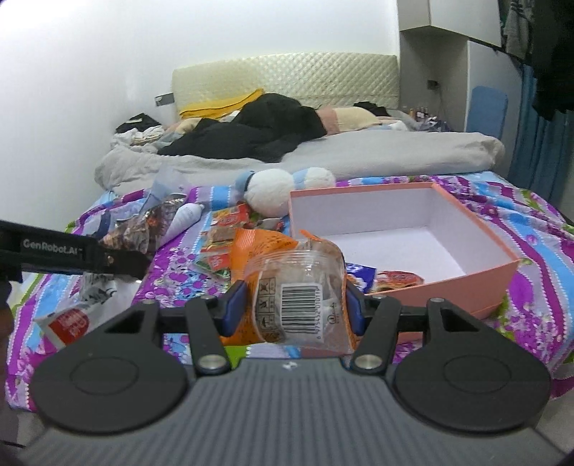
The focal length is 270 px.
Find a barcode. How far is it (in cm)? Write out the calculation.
Location: (301, 300)
Opposite edges: (301, 283), (301, 333)
Size in the image = 333 − 283 = 50 px
True size ≈ 2.3 cm
Distance from the camera = focal length × true size ÷ size in the image = 270 × 2.3 ÷ 50 = 12.4 cm
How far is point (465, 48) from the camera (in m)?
1.369
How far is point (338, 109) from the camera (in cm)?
134.4
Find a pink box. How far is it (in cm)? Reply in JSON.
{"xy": [409, 227], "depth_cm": 60.2}
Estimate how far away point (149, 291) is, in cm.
45.4
